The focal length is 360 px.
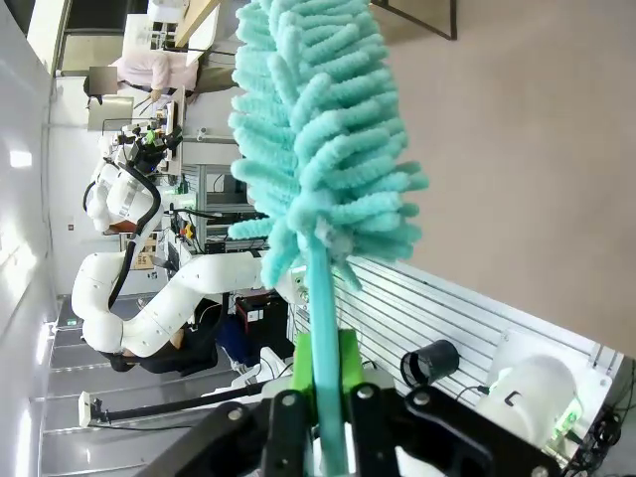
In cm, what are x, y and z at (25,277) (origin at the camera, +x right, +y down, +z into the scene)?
(-349.1, 34.0, 342.5)

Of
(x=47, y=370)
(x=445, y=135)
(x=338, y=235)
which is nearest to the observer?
(x=338, y=235)

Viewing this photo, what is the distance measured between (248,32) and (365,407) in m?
0.157

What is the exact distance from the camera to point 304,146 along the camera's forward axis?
0.127 m

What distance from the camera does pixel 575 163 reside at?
0.372 m

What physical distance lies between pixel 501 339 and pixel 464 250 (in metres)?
0.172

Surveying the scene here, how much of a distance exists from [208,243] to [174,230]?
48.2cm

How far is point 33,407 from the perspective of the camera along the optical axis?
2.879 metres

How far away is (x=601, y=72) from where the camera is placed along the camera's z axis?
0.303 meters

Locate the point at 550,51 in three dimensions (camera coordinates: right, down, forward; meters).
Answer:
(0.327, -0.273, 0.366)

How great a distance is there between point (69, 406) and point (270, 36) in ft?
14.539

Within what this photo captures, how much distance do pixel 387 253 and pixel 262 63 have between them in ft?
0.309

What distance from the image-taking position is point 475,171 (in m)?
0.538

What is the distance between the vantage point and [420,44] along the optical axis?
598mm

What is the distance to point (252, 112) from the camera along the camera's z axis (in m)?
0.142

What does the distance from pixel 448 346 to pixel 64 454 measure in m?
3.731

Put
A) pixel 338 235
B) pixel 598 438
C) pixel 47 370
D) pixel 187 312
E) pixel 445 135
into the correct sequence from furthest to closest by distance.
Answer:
pixel 47 370
pixel 187 312
pixel 445 135
pixel 598 438
pixel 338 235

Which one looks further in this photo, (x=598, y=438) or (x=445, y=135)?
(x=445, y=135)

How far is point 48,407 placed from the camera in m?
2.987

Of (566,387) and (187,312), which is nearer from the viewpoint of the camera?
(566,387)

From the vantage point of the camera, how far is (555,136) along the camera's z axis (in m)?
0.395

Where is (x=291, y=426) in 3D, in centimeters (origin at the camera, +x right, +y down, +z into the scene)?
(-0.6, 4.8, 9.0)

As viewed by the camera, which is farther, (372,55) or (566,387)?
(566,387)
